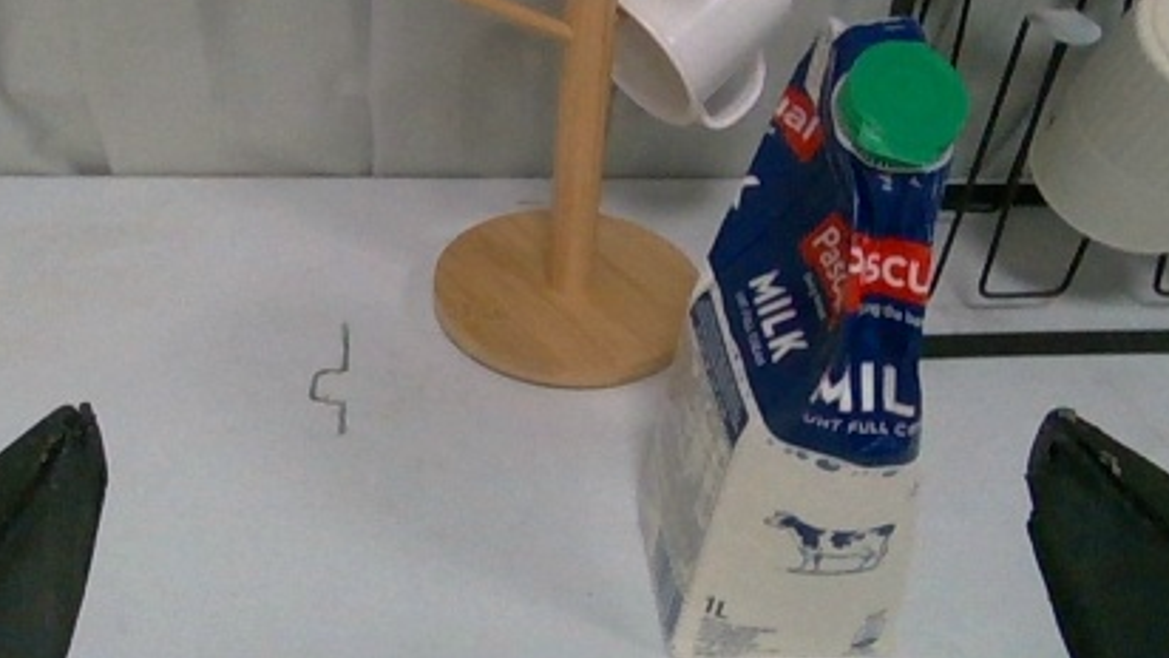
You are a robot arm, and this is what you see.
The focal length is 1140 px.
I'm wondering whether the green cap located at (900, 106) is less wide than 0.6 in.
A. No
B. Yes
A. No
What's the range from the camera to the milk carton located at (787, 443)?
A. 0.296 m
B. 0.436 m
A. 0.296 m
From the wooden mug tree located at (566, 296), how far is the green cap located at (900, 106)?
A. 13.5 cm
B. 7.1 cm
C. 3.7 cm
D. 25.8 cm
D. 25.8 cm
